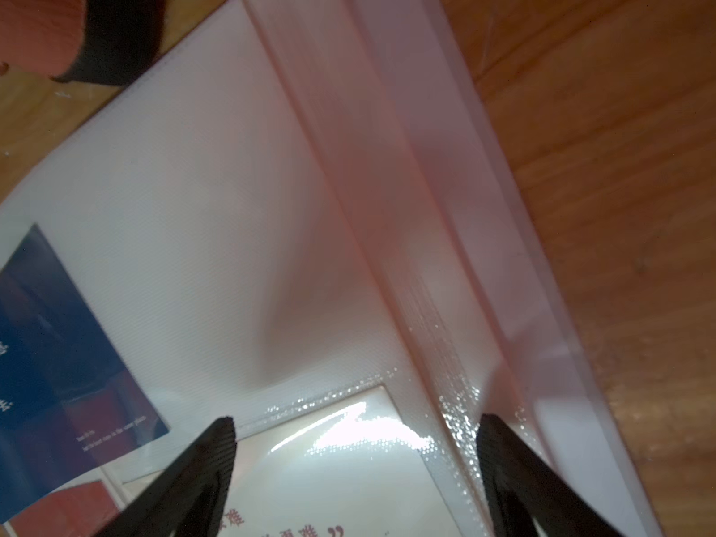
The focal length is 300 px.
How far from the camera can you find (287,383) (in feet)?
0.40

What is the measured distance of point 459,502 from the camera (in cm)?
11.6

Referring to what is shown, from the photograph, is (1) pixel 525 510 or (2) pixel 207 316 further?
(2) pixel 207 316

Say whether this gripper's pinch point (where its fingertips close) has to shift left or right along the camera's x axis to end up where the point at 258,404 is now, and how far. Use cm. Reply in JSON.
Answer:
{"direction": "left", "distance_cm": 4.3}

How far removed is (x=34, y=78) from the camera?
131mm

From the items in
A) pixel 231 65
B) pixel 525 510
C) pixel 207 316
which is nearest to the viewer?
pixel 525 510

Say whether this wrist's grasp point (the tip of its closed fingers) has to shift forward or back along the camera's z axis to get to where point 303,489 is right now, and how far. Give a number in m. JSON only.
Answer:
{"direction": "forward", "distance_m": 0.034}

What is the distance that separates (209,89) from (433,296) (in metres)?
0.10

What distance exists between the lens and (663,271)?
0.09m

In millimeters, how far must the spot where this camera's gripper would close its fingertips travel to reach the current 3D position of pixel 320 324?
38

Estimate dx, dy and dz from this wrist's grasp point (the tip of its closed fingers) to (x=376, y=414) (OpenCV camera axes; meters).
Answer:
(0.006, 0.003, 0.020)

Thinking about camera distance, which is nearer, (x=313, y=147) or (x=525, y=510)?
(x=525, y=510)

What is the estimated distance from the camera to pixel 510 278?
0.319ft

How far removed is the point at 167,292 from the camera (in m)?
0.12

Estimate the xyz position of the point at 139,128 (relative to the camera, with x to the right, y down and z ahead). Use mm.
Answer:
(-80, -48, 109)

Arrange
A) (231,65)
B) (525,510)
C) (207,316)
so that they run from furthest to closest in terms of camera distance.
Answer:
(207,316) > (231,65) > (525,510)

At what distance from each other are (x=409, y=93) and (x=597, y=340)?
93 millimetres

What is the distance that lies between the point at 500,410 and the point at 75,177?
0.18 meters

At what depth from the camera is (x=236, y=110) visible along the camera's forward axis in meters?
0.10

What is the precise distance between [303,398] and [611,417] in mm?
107

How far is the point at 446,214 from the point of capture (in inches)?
3.86

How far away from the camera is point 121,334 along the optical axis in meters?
0.13

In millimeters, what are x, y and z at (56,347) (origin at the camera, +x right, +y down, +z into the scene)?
(-144, 35, 144)

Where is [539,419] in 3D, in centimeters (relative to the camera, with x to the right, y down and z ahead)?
(6.2, 4.9, 10.4)

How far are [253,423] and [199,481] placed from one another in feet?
0.18

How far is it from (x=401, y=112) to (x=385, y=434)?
0.11m

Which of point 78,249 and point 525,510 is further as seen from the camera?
point 78,249
